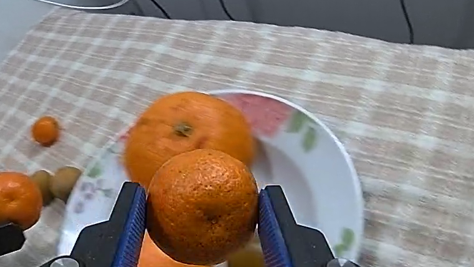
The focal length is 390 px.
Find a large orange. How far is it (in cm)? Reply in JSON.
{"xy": [182, 121], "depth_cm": 20.3}
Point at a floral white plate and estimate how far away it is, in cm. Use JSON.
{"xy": [300, 155], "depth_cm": 21.4}
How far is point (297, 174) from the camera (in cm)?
21.1
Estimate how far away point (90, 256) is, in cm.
8.5
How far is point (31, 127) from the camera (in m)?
0.335
